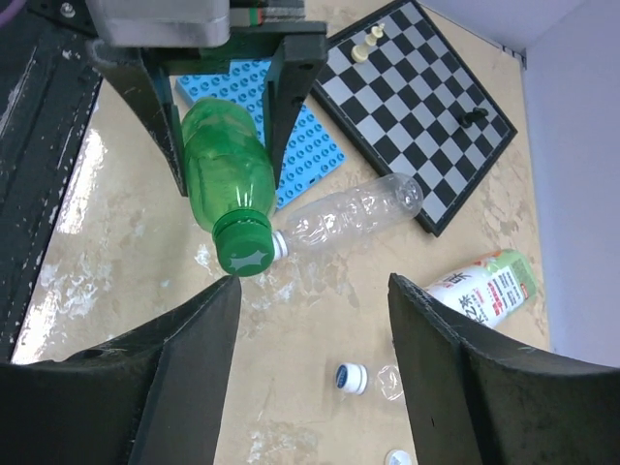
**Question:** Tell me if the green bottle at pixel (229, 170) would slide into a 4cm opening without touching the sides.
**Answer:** no

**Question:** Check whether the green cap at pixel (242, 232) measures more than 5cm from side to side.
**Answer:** no

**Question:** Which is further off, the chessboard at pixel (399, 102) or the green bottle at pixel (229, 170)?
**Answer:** chessboard

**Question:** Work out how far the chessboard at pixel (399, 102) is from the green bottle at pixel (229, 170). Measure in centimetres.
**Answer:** 42.7

